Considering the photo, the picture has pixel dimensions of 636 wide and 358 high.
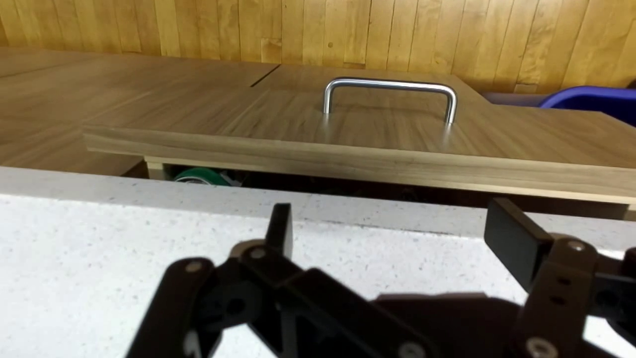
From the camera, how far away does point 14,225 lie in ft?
0.769

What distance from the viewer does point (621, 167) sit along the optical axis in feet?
0.751

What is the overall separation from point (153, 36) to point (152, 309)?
1108 millimetres

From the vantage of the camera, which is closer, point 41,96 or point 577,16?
point 41,96

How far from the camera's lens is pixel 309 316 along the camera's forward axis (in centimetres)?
8.4

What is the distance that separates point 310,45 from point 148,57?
0.429 m

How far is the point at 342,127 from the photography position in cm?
27.5

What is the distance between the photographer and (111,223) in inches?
8.90

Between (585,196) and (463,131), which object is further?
(463,131)

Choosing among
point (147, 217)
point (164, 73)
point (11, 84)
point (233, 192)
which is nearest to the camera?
point (147, 217)

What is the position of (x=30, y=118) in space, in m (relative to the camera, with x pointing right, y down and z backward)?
(-0.356, -0.069, -0.444)

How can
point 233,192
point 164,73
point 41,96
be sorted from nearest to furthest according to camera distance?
point 233,192, point 41,96, point 164,73

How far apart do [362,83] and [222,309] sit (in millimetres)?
226

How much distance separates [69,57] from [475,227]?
1012mm

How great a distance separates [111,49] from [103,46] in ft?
0.073

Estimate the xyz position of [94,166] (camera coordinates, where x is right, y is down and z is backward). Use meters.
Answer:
(-0.200, -0.007, -0.320)

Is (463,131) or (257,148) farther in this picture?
(463,131)

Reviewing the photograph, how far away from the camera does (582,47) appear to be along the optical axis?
0.916m

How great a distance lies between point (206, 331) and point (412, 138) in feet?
0.648

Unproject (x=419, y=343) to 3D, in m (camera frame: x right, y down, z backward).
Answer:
(0.019, 0.032, -0.069)

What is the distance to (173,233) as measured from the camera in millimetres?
225

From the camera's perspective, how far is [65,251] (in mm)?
239

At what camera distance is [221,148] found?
0.248 m
